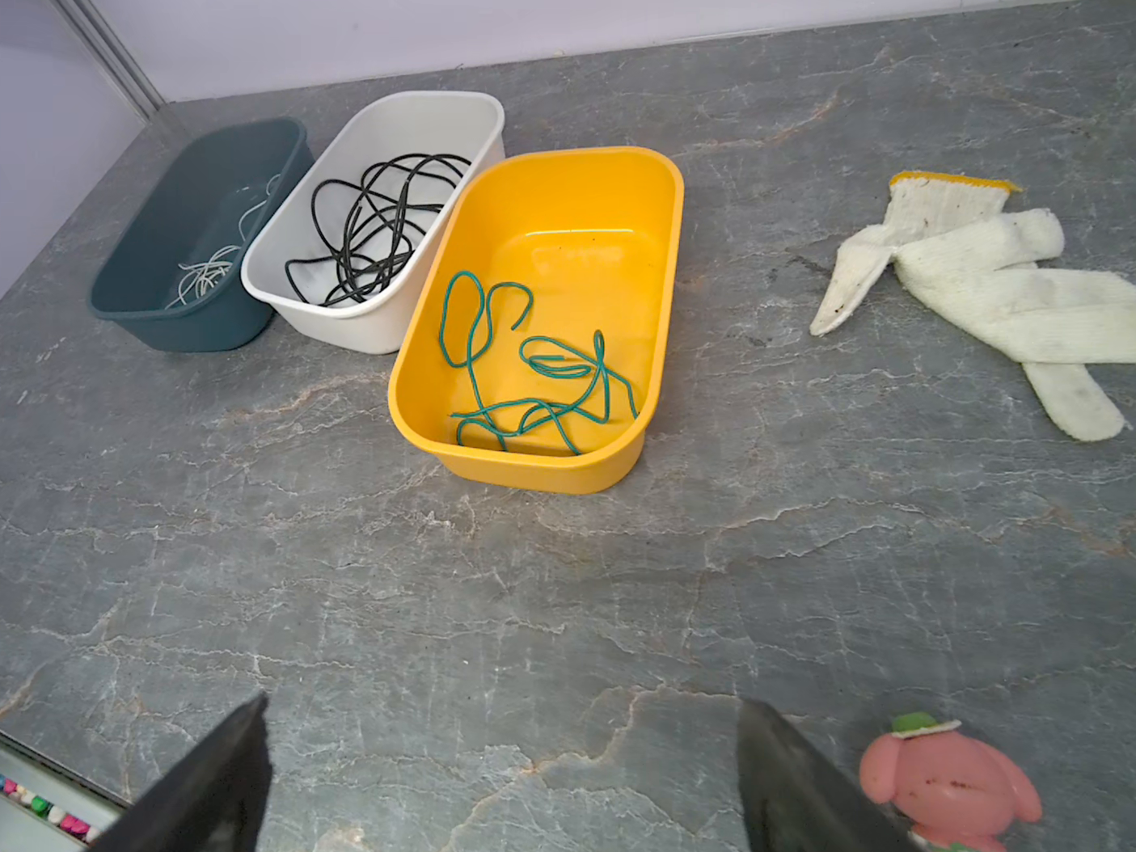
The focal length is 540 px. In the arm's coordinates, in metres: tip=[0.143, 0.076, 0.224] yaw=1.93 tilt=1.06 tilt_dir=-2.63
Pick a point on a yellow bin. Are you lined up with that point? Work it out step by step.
Yellow bin: at (523, 465)
Spot straight below the gripper: (607, 773)
Offset right in the picture ≈ -0.024 m
Offset up in the picture ≈ 0.130 m
Picture right, in the arm's axes = (cos(yaw), sin(yaw)) = (cos(1.93), sin(1.93)) = (-0.352, 0.936)
Picture up, in the arm's axes = (-sin(yaw), cos(yaw)) = (-0.936, -0.352)
Move = offset right * picture right + offset up * picture up = -0.024 * (-0.352, 0.936) + 0.130 * (-0.936, -0.352) = (-0.113, -0.068) m
Goal = tip + move = (0.143, 0.076) + (-0.113, -0.068) = (0.030, 0.008) m
Length of the move = sqrt((-0.113)^2 + (-0.068)^2) = 0.132 m
Lined up (within 0.02 m)? 0.132 >= 0.02, so no
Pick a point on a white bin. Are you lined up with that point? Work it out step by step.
White bin: at (356, 327)
Spot straight below the gripper: (607, 773)
Offset right in the picture ≈ -0.151 m
Offset up in the picture ≈ 0.267 m
Picture right, in the arm's axes = (cos(yaw), sin(yaw)) = (cos(1.93), sin(1.93)) = (-0.352, 0.936)
Picture up, in the arm's axes = (-sin(yaw), cos(yaw)) = (-0.936, -0.352)
Move = offset right * picture right + offset up * picture up = -0.151 * (-0.352, 0.936) + 0.267 * (-0.936, -0.352) = (-0.197, -0.235) m
Goal = tip + move = (0.143, 0.076) + (-0.197, -0.235) = (-0.054, -0.159) m
Length of the move = sqrt((-0.197)^2 + (-0.235)^2) = 0.307 m
Lined up (within 0.02 m)? 0.307 >= 0.02, so no
